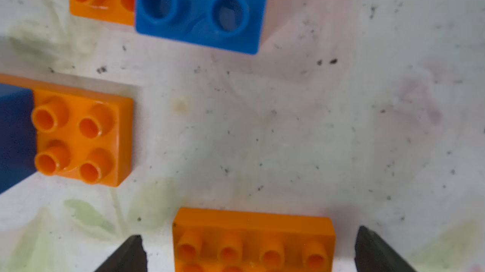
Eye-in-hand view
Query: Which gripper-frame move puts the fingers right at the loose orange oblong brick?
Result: 0.1 centimeters right, 0.9 centimeters down, 0.2 centimeters forward
